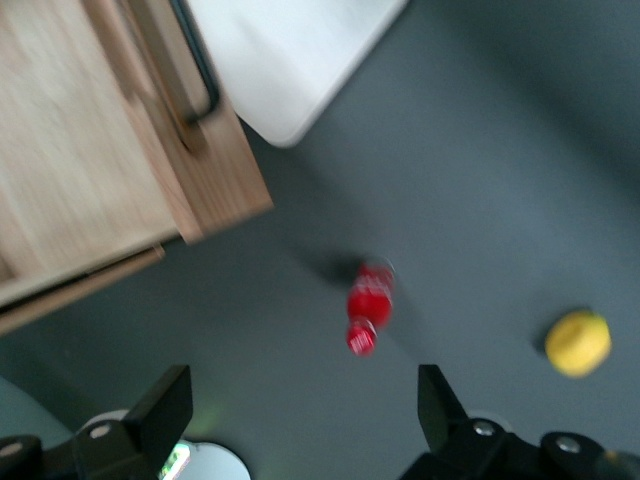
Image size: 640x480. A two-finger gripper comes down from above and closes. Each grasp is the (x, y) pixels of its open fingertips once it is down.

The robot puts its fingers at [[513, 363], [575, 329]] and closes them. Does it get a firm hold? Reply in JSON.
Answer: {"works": false, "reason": "finger_hits_object"}

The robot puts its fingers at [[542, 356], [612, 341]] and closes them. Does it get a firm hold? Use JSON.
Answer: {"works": true}

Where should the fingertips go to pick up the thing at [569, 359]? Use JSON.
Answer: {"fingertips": [[546, 359], [607, 320]]}

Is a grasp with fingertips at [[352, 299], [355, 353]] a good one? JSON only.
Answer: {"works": true}

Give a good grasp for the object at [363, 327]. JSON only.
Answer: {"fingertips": [[344, 308], [388, 341]]}

